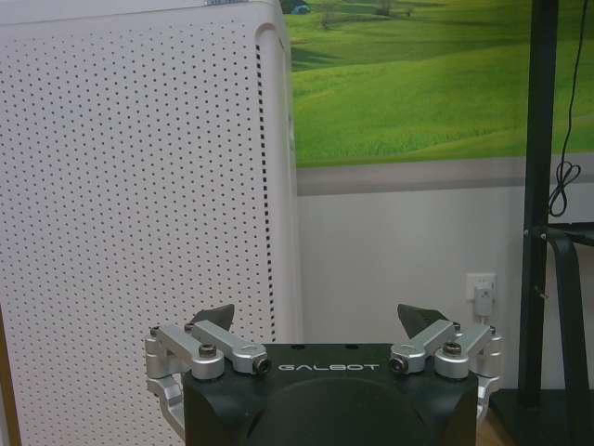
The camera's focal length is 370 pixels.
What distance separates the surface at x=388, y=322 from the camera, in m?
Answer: The camera is 1.167 meters from the surface at x=388, y=322.
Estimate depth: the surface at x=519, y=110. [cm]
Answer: Roughly 103.4 centimeters.
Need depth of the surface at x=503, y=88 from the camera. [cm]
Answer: 103.0 centimeters or so.
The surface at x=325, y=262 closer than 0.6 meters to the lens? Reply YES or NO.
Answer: NO.
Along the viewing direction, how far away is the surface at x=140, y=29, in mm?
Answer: The depth is 593 millimeters.
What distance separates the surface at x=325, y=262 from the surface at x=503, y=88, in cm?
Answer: Around 71.8 centimeters, point to point.
